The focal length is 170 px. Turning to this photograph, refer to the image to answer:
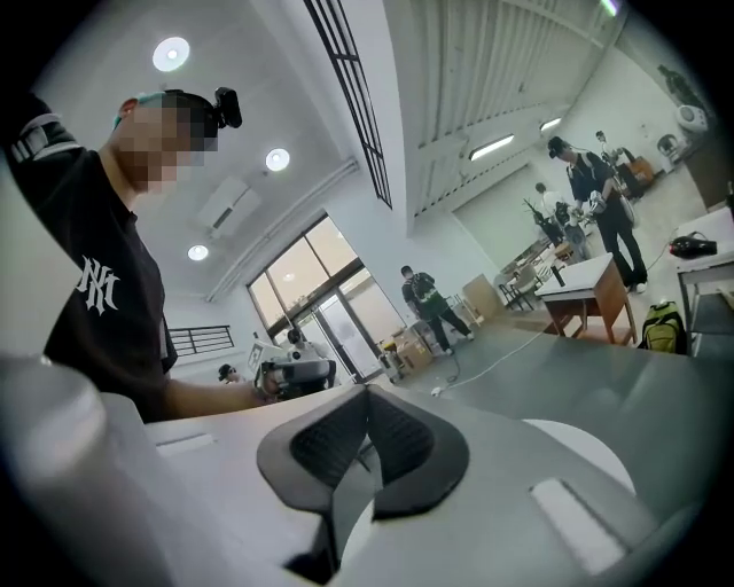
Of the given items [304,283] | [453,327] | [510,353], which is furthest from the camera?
[304,283]

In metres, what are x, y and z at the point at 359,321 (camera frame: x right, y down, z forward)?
(-0.122, 0.599, 4.198)

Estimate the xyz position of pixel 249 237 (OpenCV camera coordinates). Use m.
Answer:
(-3.369, -1.744, 4.372)

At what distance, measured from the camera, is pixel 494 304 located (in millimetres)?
3173

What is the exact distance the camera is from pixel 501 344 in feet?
5.777

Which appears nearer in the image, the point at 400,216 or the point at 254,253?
the point at 400,216

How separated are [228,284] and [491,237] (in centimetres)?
729.3

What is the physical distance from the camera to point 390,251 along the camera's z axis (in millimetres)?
3939

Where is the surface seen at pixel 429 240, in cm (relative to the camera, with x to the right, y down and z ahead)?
(148.4, -130.5, 369.7)

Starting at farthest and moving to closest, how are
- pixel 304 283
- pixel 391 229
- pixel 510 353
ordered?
pixel 304 283
pixel 391 229
pixel 510 353

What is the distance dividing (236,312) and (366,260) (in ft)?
13.763

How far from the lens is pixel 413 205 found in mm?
2724

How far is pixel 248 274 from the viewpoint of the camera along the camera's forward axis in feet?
15.230

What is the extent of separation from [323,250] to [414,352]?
134.22 inches

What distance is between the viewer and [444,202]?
11.898 feet

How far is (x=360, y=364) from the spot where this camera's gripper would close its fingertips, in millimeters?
4287

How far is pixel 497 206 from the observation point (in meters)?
3.388

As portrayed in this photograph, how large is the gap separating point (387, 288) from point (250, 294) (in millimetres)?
4309

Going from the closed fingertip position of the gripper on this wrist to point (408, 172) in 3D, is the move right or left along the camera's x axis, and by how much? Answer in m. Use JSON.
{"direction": "right", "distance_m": 0.569}

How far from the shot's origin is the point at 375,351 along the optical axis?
4.029 m

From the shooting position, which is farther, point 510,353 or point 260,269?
point 260,269

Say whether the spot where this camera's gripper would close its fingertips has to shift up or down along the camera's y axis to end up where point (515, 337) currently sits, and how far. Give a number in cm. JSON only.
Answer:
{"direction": "down", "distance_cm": 42.7}

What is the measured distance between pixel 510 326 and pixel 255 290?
6375 mm

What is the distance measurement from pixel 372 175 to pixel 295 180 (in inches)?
82.87

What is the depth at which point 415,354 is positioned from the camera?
2974 millimetres

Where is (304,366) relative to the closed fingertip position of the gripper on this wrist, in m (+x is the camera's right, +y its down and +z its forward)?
(-0.087, 0.056, 0.147)
